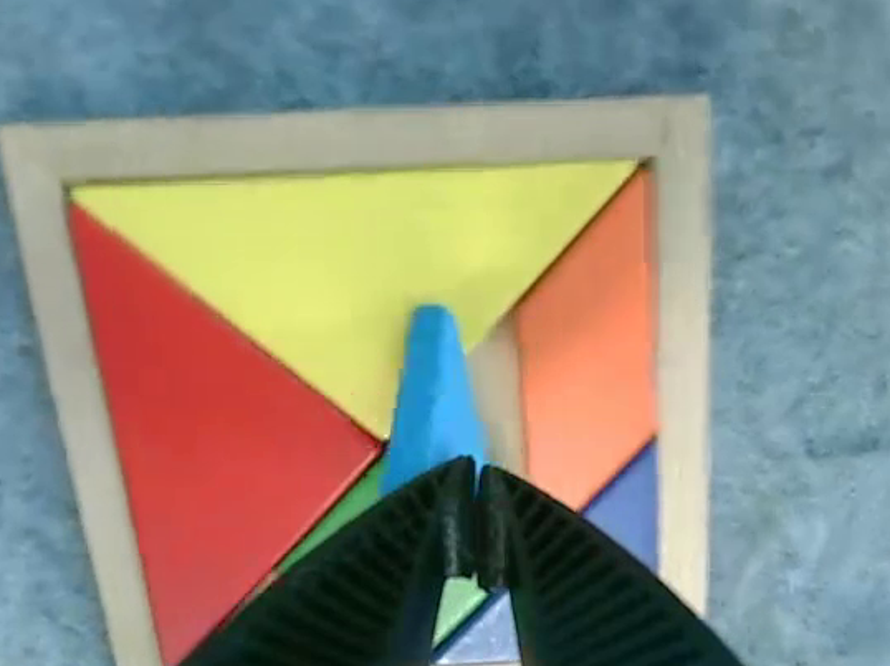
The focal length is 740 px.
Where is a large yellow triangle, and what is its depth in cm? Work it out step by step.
Pixel: (320, 263)
Endpoints: (353, 175), (365, 425)
Size in pixels = sqrt((365 - 353)**2 + (425 - 175)**2) = 250 px
Real size ~ 4.5 cm
Depth = focal length * real size / size in pixels = 740 * 4.5 / 250 = 13.3 cm
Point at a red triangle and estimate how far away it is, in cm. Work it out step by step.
Pixel: (239, 456)
Endpoints: (116, 439), (320, 395)
Size in pixels = sqrt((320 - 116)**2 + (439 - 395)**2) = 209 px
Real size ~ 3.9 cm
Depth = focal length * real size / size in pixels = 740 * 3.9 / 209 = 13.8 cm
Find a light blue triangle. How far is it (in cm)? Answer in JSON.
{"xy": [437, 425], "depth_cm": 12.4}
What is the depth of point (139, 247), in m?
0.129
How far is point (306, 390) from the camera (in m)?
0.136
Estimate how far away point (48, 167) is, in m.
0.126
